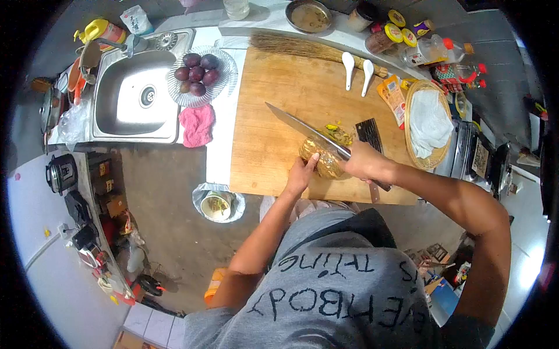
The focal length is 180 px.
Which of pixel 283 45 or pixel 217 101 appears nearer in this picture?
pixel 283 45

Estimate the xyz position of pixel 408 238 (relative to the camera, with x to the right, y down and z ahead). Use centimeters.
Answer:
(159.3, 79.6, 173.5)

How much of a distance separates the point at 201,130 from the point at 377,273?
1.792ft

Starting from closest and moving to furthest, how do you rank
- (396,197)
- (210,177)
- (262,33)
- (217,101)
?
(262,33) < (217,101) < (210,177) < (396,197)

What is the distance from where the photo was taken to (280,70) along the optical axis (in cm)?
45.1

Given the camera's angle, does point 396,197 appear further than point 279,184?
Yes

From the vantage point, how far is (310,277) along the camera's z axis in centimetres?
17.4

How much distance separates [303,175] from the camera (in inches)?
15.76

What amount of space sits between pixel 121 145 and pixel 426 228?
346.8 cm

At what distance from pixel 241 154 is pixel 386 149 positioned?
485 millimetres

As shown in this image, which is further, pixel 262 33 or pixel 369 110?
pixel 369 110

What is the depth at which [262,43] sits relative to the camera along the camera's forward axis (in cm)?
40.9

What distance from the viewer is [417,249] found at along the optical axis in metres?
1.857

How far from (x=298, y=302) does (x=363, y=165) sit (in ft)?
0.747

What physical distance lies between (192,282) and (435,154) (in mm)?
2297

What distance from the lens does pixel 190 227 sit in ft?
4.626

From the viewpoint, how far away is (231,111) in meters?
0.487

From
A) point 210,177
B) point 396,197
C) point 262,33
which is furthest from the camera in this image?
point 396,197

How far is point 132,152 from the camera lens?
3.827 ft

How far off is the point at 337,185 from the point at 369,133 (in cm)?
20.2

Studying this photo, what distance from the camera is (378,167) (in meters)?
0.251

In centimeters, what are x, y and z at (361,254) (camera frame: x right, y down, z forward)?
(9.5, 9.6, 18.5)

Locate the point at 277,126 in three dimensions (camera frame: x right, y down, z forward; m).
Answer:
(-0.011, -0.138, 0.497)
